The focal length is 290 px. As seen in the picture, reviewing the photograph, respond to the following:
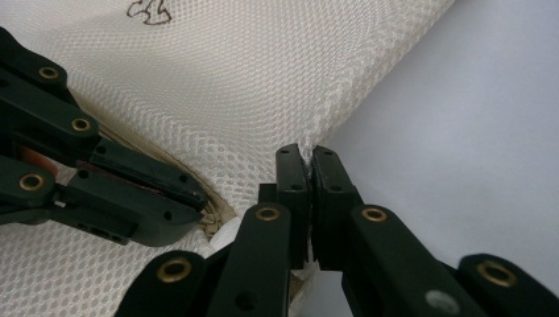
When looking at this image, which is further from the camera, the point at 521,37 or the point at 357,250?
the point at 521,37

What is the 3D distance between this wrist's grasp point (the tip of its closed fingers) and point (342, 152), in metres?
0.035

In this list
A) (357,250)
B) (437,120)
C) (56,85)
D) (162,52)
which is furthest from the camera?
(162,52)

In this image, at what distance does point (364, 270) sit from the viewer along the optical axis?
0.063 metres

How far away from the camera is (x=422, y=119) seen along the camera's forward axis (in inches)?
5.58

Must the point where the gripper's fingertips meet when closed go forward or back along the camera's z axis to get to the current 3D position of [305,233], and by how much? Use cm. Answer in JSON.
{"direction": "back", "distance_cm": 3.5}

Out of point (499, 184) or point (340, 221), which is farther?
point (499, 184)

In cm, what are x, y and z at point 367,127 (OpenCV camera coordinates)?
(4.4, -1.5, 14.3)

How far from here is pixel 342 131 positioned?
14.4 centimetres

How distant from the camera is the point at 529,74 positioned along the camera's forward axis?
0.146m

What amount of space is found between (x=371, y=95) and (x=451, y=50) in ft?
0.181

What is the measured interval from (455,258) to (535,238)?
3.3 centimetres

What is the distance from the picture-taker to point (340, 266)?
7.7 centimetres

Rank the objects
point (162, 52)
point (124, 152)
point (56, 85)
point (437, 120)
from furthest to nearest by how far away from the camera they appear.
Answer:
point (162, 52) → point (437, 120) → point (56, 85) → point (124, 152)

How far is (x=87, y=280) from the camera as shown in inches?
4.02

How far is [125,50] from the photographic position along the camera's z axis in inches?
7.36

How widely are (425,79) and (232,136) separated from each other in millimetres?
106

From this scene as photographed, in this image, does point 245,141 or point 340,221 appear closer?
point 340,221

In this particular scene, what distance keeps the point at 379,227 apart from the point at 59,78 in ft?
0.439

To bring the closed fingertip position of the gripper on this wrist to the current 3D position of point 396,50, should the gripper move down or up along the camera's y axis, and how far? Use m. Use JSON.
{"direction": "up", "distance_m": 0.055}

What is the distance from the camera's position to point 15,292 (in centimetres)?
10.3

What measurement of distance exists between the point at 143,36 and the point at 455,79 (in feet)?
0.637

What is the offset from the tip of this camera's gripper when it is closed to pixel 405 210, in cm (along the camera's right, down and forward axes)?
(4.6, 1.6, 1.1)

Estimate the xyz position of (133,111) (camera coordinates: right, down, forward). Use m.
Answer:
(-0.070, -0.023, 0.138)

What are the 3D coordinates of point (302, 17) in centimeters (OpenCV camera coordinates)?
(1.5, -8.7, 17.8)

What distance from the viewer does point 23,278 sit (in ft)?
0.346
